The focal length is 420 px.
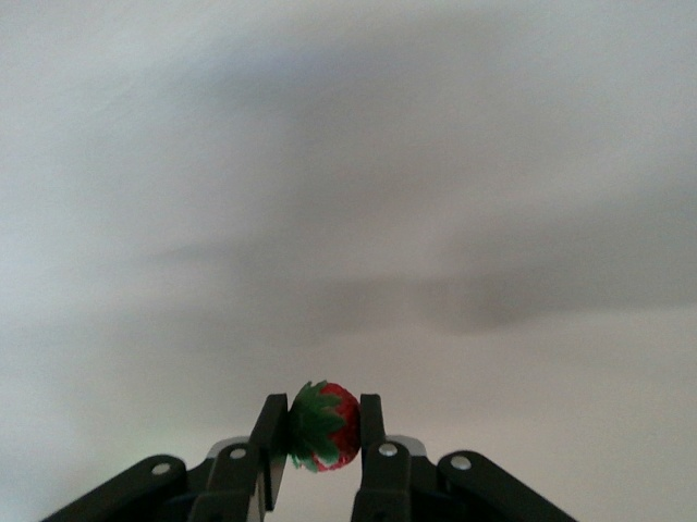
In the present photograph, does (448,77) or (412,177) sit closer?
(448,77)

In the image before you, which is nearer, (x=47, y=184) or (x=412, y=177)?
(x=412, y=177)

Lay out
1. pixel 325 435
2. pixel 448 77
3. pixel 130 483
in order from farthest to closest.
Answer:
pixel 448 77, pixel 325 435, pixel 130 483

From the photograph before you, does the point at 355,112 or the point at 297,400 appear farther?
the point at 355,112

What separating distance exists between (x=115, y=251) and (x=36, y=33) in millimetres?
117

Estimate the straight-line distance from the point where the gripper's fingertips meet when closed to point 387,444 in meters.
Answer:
0.05

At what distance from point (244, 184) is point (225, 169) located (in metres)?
0.01

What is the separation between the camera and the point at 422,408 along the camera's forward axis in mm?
270

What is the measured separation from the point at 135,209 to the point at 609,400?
28.6 centimetres

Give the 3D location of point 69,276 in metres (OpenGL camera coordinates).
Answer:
(-0.187, -0.009, -0.276)

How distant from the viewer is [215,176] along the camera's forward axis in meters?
0.21

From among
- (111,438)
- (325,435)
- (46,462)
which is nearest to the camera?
(325,435)

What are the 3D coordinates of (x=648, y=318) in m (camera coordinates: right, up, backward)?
(0.143, -0.027, -0.201)

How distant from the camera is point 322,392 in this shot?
0.15 m

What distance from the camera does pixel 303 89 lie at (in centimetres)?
18.2

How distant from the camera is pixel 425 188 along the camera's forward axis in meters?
0.19

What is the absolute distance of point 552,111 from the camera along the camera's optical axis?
0.16m

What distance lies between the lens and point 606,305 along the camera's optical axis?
0.20 m

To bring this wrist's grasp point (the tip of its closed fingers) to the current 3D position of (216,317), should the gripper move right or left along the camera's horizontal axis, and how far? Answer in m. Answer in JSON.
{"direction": "left", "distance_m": 0.075}

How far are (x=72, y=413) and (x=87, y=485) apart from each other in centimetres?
13.1

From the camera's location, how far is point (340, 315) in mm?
246

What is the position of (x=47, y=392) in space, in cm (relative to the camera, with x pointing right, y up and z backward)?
(-26.1, -11.1, -35.8)

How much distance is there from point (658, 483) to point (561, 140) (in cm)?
22.9

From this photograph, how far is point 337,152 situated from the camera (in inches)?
7.62

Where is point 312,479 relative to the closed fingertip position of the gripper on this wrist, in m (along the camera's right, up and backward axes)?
(-0.020, -0.111, -0.166)

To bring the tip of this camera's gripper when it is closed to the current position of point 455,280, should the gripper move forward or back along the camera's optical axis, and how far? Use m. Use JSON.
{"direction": "forward", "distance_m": 0.051}
